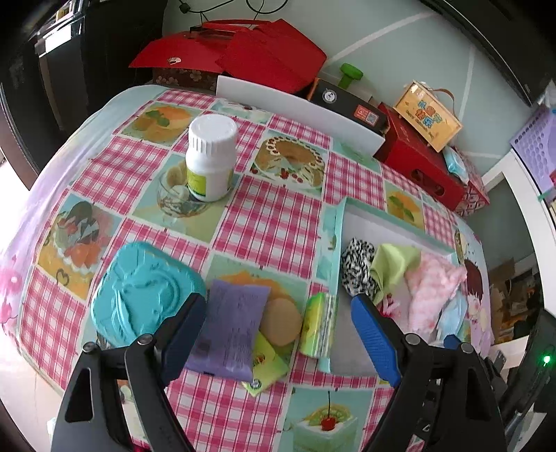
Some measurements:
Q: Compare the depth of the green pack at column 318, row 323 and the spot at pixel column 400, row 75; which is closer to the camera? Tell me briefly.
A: The green pack at column 318, row 323 is the nearer one.
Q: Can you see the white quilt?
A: no
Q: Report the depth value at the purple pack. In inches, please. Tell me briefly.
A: Close to 7.0 inches.
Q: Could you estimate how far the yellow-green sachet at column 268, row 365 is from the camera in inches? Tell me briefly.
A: Roughly 7.0 inches.
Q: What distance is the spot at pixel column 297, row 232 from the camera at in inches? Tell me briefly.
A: Looks like 10.9 inches.
